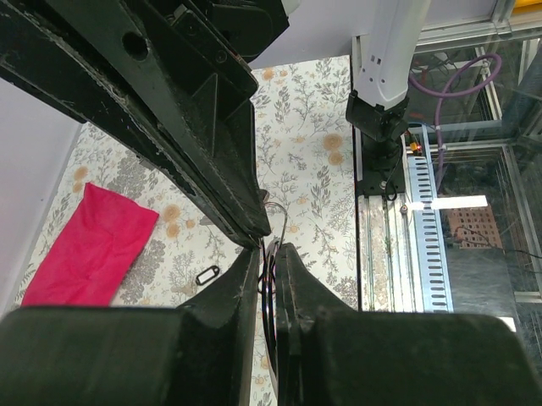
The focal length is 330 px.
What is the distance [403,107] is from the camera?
19.14 inches

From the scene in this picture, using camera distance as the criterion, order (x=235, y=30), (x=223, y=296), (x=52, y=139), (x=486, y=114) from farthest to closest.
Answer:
1. (x=52, y=139)
2. (x=486, y=114)
3. (x=235, y=30)
4. (x=223, y=296)

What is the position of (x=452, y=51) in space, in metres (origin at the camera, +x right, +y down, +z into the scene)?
(0.379, -0.330, 0.686)

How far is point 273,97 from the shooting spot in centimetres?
74.2

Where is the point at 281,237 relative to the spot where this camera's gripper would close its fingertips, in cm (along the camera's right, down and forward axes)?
(1.9, 3.5, 44.2)

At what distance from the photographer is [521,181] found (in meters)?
0.525

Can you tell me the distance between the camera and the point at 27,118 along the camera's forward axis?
764 millimetres

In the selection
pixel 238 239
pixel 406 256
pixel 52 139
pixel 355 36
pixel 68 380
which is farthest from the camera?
pixel 52 139

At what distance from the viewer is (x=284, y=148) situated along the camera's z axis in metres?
0.673

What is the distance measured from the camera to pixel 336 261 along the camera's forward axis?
1.796ft

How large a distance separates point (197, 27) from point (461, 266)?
505 millimetres

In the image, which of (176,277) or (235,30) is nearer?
(235,30)

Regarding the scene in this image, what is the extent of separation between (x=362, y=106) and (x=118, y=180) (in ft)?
1.842

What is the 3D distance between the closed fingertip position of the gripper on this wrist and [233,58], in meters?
0.090

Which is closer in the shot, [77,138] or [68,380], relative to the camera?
[68,380]

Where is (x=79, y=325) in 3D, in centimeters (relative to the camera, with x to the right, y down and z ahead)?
(-1.9, 1.2, 3.2)

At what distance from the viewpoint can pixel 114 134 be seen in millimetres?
121

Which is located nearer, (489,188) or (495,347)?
(495,347)

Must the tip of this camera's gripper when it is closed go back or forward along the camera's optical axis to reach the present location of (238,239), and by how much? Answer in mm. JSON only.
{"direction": "back", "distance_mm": 27}

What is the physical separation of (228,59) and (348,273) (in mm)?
443

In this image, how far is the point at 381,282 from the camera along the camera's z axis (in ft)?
1.692

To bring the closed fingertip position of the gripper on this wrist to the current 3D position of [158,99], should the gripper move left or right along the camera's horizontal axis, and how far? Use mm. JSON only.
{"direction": "left", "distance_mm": 36}

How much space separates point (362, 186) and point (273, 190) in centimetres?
16.6

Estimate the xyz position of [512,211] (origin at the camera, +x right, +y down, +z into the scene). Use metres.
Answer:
(0.376, 0.005, 0.510)

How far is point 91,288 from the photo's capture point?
2.043 feet

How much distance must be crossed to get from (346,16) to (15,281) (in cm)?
93.1

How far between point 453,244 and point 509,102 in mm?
300
